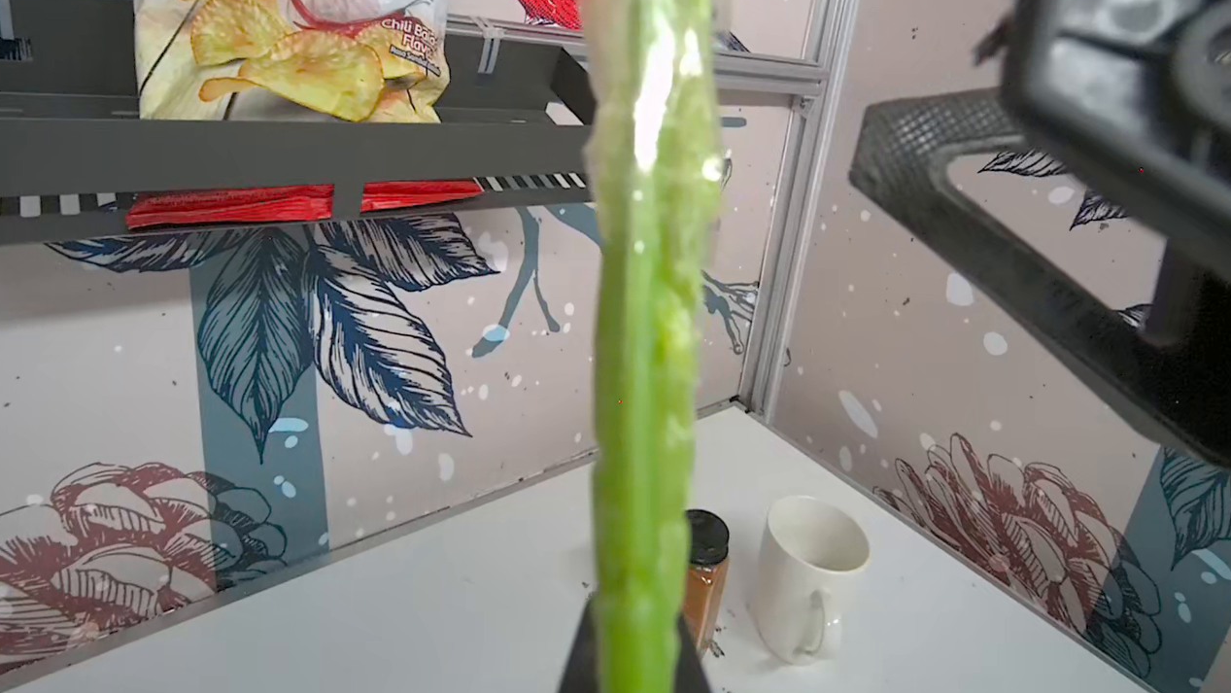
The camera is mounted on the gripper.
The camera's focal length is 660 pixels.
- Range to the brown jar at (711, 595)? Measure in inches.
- Around 19.4in.
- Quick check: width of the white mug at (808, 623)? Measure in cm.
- About 7.2cm across.
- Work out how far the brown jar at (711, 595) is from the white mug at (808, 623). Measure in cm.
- approx 7.9cm
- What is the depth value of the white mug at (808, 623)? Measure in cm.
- 49.9cm, roughly.
